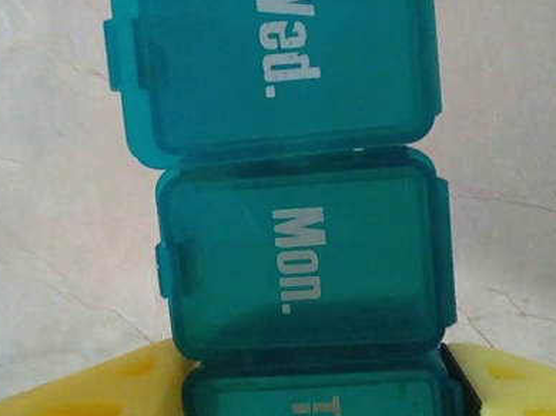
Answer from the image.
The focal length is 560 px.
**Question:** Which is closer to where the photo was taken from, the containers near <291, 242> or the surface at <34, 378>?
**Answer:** the containers near <291, 242>

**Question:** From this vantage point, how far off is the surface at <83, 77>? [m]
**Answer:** ~0.237 metres

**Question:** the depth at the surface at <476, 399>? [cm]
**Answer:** ~7.1 centimetres

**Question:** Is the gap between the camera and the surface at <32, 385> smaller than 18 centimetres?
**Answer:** no

